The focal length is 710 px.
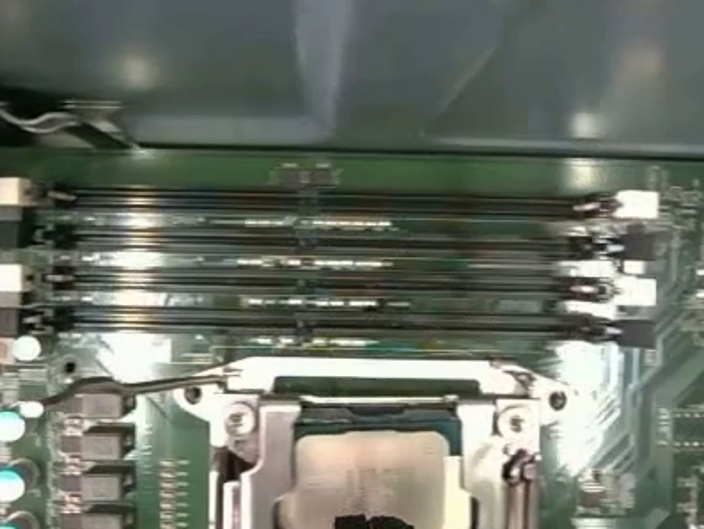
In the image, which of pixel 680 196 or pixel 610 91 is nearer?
pixel 610 91

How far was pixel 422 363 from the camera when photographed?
18.1 centimetres

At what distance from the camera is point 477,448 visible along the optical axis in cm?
17.6

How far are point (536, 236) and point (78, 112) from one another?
116mm

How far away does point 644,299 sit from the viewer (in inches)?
6.58

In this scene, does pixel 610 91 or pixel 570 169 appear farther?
pixel 570 169

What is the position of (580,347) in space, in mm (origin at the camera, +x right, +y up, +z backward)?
(59, -21, -185)

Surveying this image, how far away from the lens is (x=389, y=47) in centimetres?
10.6

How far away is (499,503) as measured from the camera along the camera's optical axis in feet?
0.58

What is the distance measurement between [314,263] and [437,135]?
0.04 meters

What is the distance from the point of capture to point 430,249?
18.1 centimetres

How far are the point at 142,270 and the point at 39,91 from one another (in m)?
0.05

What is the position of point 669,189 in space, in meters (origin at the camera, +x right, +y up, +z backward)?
(0.083, 0.020, -0.186)

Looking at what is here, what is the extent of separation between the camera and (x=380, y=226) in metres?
0.18

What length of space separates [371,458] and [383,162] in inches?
2.92

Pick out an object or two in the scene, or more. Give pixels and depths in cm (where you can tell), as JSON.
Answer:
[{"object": "silver cpu cover", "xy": [238, 492], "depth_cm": 17.4}, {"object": "thin wire lever", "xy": [144, 382]}]

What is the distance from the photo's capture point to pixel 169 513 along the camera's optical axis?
0.587ft
